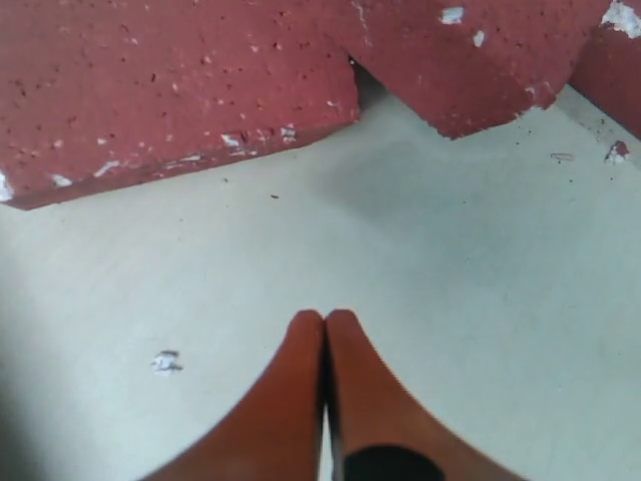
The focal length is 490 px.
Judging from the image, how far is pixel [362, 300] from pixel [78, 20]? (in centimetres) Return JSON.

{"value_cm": 14.6}

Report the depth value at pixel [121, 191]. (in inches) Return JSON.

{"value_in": 7.9}

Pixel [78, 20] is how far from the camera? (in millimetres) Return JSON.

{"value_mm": 160}

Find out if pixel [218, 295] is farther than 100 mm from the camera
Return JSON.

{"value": true}

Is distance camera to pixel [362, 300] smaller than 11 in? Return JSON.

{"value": true}

